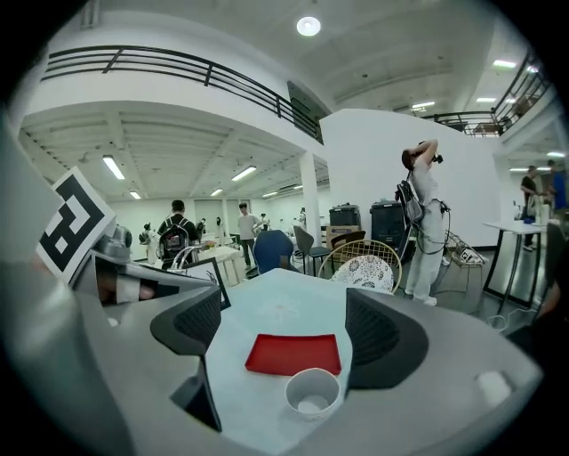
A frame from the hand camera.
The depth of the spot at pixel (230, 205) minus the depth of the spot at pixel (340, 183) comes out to two hundred thirteen centimetres.
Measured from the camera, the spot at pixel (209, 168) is two hundred ninety-eight centimetres away.
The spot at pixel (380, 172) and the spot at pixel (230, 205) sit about four hundred ninety-two centimetres from each other.
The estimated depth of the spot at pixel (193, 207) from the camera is four hundred eighty centimetres.
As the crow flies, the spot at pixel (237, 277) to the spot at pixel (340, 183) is two hundred ninety-six centimetres.
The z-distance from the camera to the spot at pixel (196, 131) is one hundred seventy-eight centimetres.
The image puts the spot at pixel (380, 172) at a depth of two hundred twenty-eight centimetres.
